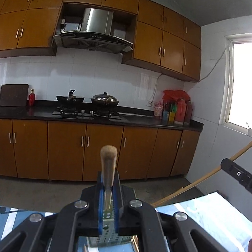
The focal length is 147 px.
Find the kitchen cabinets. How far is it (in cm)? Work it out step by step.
Position in the image: (65, 148)
Edges: (48, 150), (84, 152)
Size in pixels = √((84 − 48)² + (152 − 150)²) = 36 px
True size ≈ 37.0 cm
Depth = focal length × true size / size in pixels = 147 × 37.0 / 36 = 151.1 cm
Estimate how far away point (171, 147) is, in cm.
171.5
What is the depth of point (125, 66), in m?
1.829
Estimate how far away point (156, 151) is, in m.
1.680
